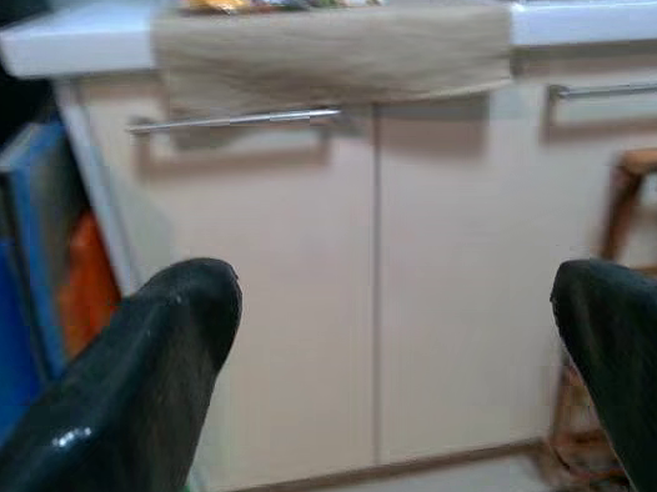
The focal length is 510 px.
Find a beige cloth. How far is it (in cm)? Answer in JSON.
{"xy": [437, 44], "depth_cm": 50.0}
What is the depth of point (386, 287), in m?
0.66
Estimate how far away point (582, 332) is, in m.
0.09
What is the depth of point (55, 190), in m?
0.49
